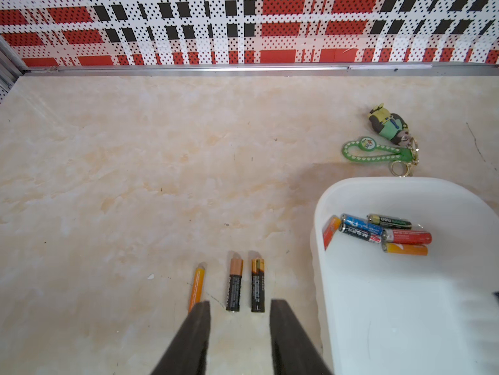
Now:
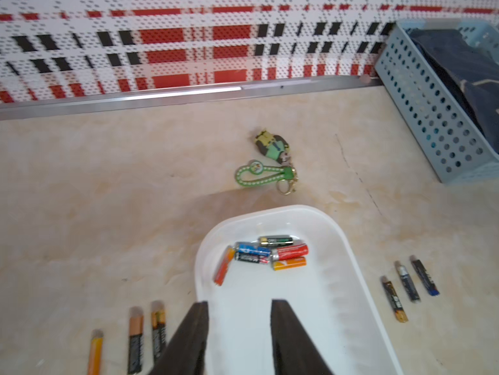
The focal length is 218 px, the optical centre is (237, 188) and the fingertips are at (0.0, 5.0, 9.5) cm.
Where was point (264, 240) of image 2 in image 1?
[376, 218]
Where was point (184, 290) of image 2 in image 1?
[283, 248]
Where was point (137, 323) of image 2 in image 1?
[238, 264]
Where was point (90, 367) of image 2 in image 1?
[193, 293]
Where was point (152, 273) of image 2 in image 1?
[252, 225]
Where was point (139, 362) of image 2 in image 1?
[238, 301]
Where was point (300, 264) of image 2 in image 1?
[419, 253]
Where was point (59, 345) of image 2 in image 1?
[167, 266]
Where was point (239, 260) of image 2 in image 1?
[344, 232]
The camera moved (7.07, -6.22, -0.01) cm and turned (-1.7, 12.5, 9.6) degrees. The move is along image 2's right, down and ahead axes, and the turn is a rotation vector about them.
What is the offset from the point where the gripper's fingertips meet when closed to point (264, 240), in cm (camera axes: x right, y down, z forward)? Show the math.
Same point in image 1: (376, 218)
Lens distortion: small
Corrected for the turn = (376, 218) rotated by (1.7, -12.5, -9.6) degrees = (319, 191)
Shift in x = 319 - 264 = 55 px
Pixels from centre = 319 - 237 = 82 px
Depth = (focal length * move right - pixels from centre * move ahead) / shift = (218 * 7.07 - 82 * (-0.01)) / 55 = (1541.26 - (-0.82)) / 55 = 1542.08 / 55 = 28.0 cm
Right of the camera ~ 3.5 cm
Down from the camera ~ 6.3 cm
Offset = (right, down, depth) - fingertips = (3.5, 6.3, 28.0) - (0.0, 5.0, 9.5) = (3.5, 1.3, 18.5) cm
Between the fingers? no
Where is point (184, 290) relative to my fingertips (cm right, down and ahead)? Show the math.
Same point in image 1: (283, 248)
Lens distortion: small
Corrected for the turn = (283, 248) rotated by (1.7, -12.5, -9.6) degrees = (243, 235)
Shift in x = 243 - 184 = 59 px
Pixels from centre = 243 - 237 = 6 px
Depth = (focal length * move right - pixels from centre * move ahead) / shift = (218 * 7.07 - 6 * (-0.01)) / 59 = (1541.26 - (-0.06)) / 59 = 1541.32 / 59 = 26.1 cm
Right of the camera ~ -6.3 cm
Down from the camera ~ 11.4 cm
Offset = (right, down, depth) - fingertips = (-6.3, 11.4, 26.1) - (0.0, 5.0, 9.5) = (-6.3, 6.4, 16.6) cm
Between the fingers? no
